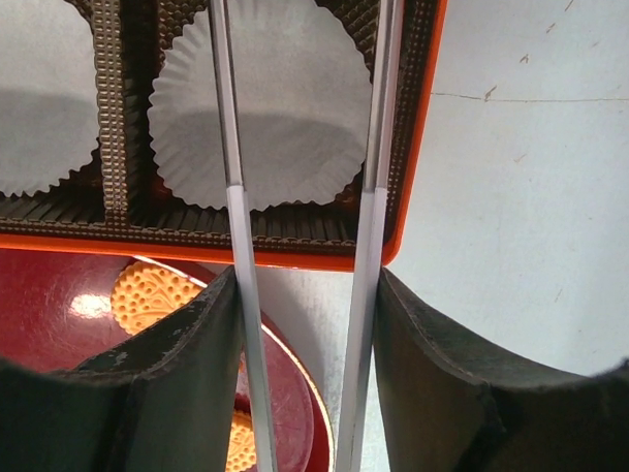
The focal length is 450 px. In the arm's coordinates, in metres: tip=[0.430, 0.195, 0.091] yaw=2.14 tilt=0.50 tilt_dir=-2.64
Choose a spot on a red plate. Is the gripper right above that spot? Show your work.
Red plate: pixel (14, 304)
Spot straight below the gripper: (305, 242)
Gap right in the picture ~ -0.150 m
Gap up in the picture ~ -0.053 m
Picture right, in the arm's axes = (cos(yaw), sin(yaw)) = (cos(2.14), sin(2.14)) = (-0.539, 0.842)
Picture up, in the arm's axes = (-sin(yaw), cos(yaw)) = (-0.842, -0.539)
Move = gap right * picture right + gap up * picture up = -0.150 * (-0.539, 0.842) + (-0.053) * (-0.842, -0.539) = (0.125, -0.098) m
Goal = tip + move = (0.430, 0.195) + (0.125, -0.098) = (0.555, 0.097) m
Distance to move = sqrt(0.125**2 + (-0.098)**2) = 0.159 m
Lined up (within 0.02 m)? 0.159 >= 0.02, so no
